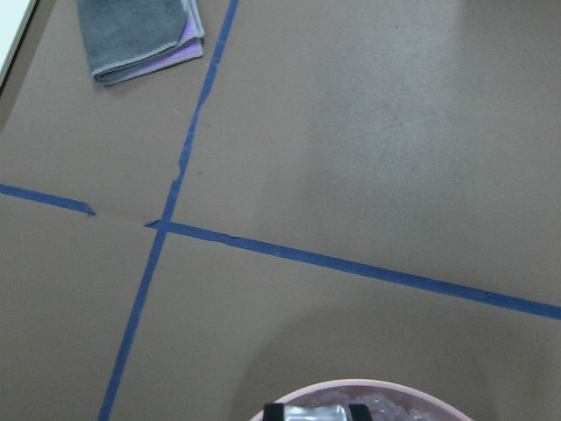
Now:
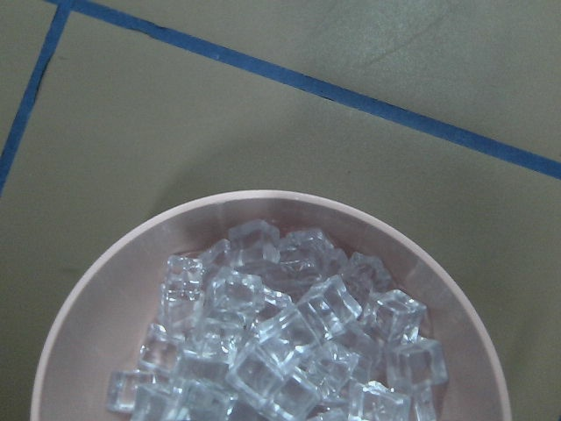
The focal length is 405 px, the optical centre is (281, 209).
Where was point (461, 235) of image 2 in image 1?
[494, 376]
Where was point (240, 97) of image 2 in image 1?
[298, 282]
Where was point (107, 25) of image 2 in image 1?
[194, 240]
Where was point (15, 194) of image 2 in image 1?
[131, 379]
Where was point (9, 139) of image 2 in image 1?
[125, 334]
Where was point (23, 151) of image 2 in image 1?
[136, 343]
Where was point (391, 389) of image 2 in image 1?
out of view
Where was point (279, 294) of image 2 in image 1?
out of view
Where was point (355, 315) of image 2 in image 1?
out of view
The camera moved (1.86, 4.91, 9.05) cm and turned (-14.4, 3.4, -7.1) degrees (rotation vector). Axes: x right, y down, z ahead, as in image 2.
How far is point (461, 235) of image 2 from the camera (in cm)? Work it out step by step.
Same point in image 1: (494, 376)
Lens distortion: small
Corrected for the turn = (494, 376) rotated by (14.4, -3.4, 7.1) degrees = (436, 284)
Disparity in y = 284 - 235 = 49 px
Pixels from centre = 284 - 209 = 75 px
Depth = (focal length * move down - pixels from centre * move ahead) / disparity = (405 * 4.91 - 75 * 9.05) / 49 = (1988.55 - 678.75) / 49 = 1309.8 / 49 = 26.7 cm
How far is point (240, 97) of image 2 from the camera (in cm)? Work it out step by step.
Same point in image 1: (298, 282)
Lens distortion: small
Corrected for the turn = (298, 282) rotated by (14.4, -3.4, 7.1) degrees = (271, 180)
Disparity in y = 180 - 97 = 83 px
Pixels from centre = 180 - 209 = -29 px
Depth = (focal length * move down - pixels from centre * move ahead) / disparity = (405 * 4.91 - (-29) * 9.05) / 83 = (1988.55 - (-262.45)) / 83 = 2251 / 83 = 27.1 cm
